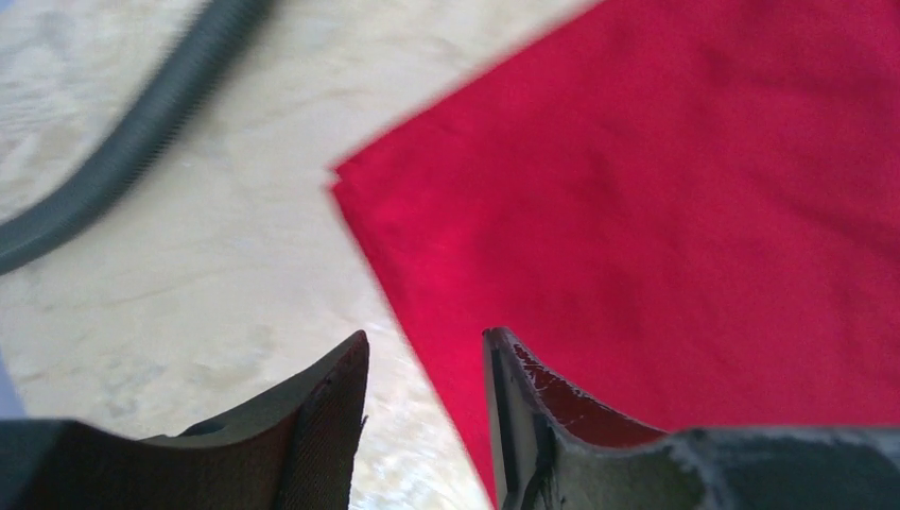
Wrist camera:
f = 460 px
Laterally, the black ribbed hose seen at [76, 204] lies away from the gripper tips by 19.4 centimeters left.
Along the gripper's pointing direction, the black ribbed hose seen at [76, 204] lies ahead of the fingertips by 10.2 centimeters.
